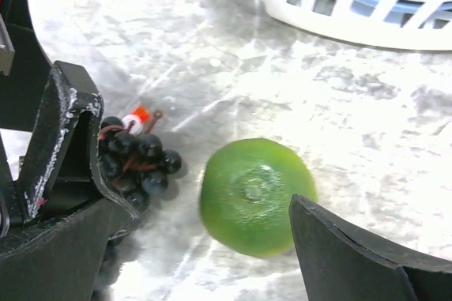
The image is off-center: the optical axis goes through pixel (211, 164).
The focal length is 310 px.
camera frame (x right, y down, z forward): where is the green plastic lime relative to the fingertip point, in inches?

(1.2, -0.4, 1.1)

